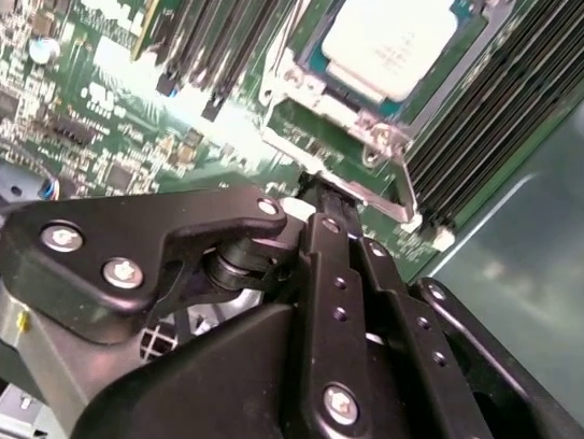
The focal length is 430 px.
Guess how far the surface at x=352, y=363 is from the lens. Report lengths in centimeters. Digits only.
Answer: 7.1
From where this photo was taken, how far away is the surface at x=328, y=300 in centimeters? Digits only.
Answer: 8.5
In terms of depth, which comes first from the camera: the surface at x=406, y=82 or the surface at x=288, y=397?
Answer: surface at x=288, y=397
Guess how far the surface at x=357, y=415 is from the lens. Report lengths in centimeters. Digits only.
Answer: 6.2
Let me know the depth of the surface at x=142, y=297. Report lengths in centimeters. Digits only.
Answer: 6.9
Can you tell how far the surface at x=4, y=244 is from the camera in centimeters? Digits only.
Answer: 6.7
